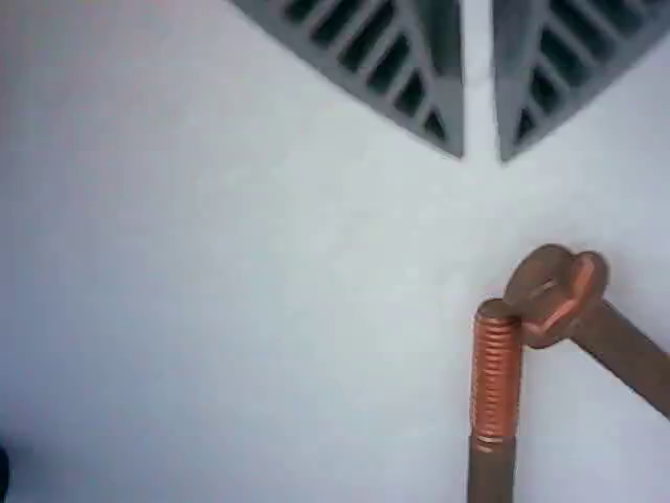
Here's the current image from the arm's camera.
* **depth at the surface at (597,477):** 0.168 m.
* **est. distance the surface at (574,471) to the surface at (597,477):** 0.008 m.
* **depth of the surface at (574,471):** 0.168 m.
